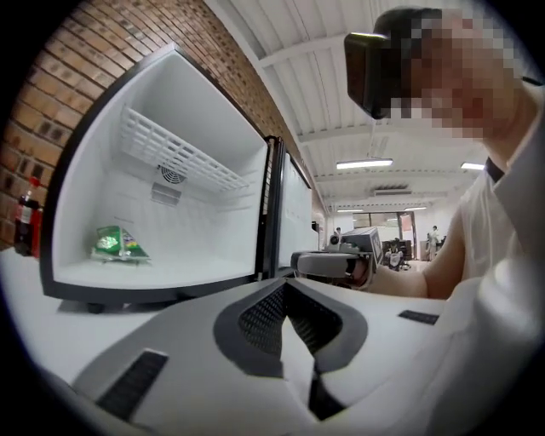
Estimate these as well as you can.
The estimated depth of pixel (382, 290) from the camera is 0.213 m.
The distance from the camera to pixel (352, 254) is 0.190 m.
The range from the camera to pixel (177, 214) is 0.303 m.
